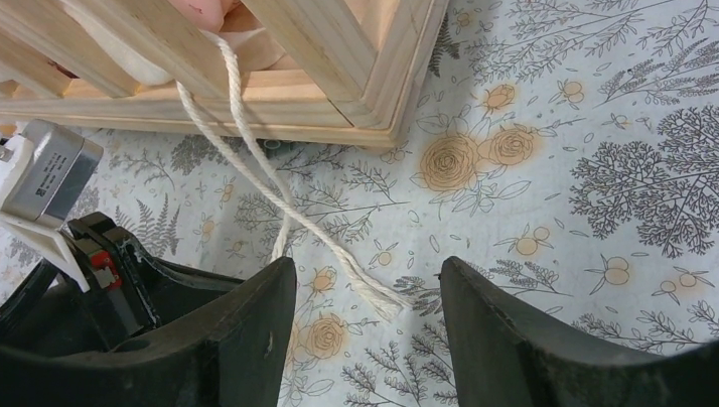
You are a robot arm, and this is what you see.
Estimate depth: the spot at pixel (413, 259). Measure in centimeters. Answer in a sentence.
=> The spot at pixel (413, 259) is at a depth of 27.6 centimeters.
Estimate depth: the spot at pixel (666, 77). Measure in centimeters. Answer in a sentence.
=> The spot at pixel (666, 77) is at a depth of 24.7 centimeters.
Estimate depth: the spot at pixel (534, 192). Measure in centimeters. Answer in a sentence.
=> The spot at pixel (534, 192) is at a depth of 25.7 centimeters.
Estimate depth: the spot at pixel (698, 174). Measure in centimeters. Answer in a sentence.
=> The spot at pixel (698, 174) is at a depth of 22.0 centimeters.
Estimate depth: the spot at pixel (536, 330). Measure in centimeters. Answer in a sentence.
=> The spot at pixel (536, 330) is at a depth of 8.2 centimeters.
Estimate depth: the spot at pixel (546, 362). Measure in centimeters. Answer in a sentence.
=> The spot at pixel (546, 362) is at a depth of 6.1 centimeters.
